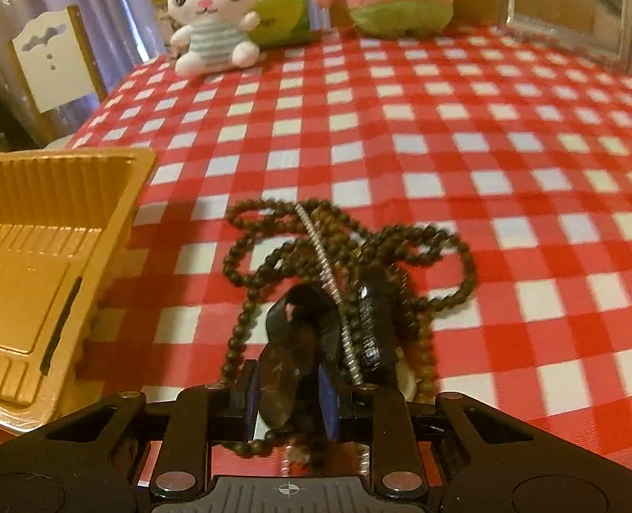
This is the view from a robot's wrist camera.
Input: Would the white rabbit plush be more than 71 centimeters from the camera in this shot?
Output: no
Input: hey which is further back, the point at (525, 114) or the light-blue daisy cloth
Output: no light-blue daisy cloth in view
